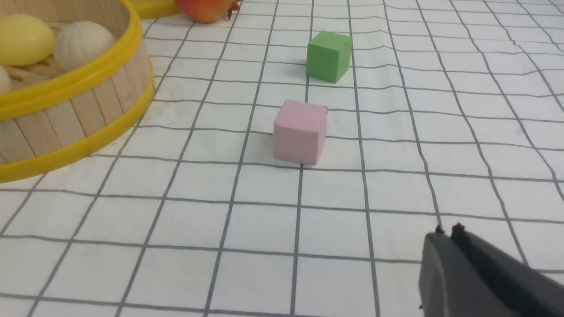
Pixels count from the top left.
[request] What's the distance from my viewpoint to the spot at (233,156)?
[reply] About 31.8 centimeters.
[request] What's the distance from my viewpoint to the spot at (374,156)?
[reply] About 31.5 centimeters.
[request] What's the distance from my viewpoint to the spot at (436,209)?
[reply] About 27.5 centimeters.
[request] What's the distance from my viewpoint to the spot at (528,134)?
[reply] About 33.3 centimeters.
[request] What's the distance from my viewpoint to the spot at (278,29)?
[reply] About 48.2 centimeters.
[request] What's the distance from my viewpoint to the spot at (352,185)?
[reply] About 29.2 centimeters.
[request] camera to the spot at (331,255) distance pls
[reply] About 24.9 centimeters.
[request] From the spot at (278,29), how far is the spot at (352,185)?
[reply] About 26.7 centimeters.
